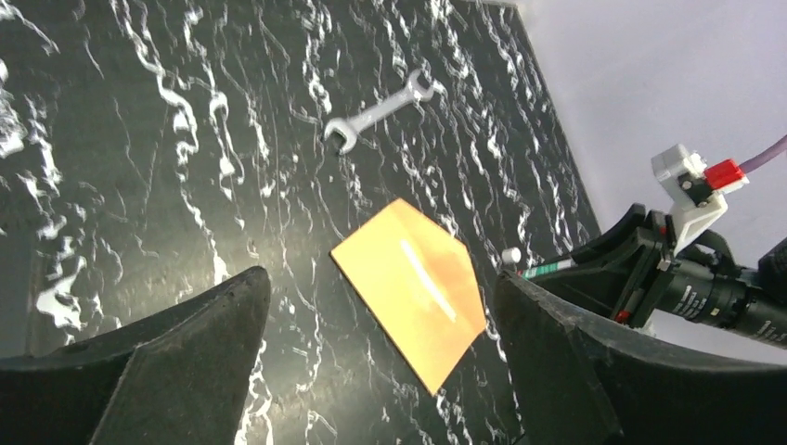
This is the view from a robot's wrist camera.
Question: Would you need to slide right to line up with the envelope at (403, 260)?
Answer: yes

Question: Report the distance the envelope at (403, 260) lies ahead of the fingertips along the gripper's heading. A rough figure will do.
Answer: 0.21 m

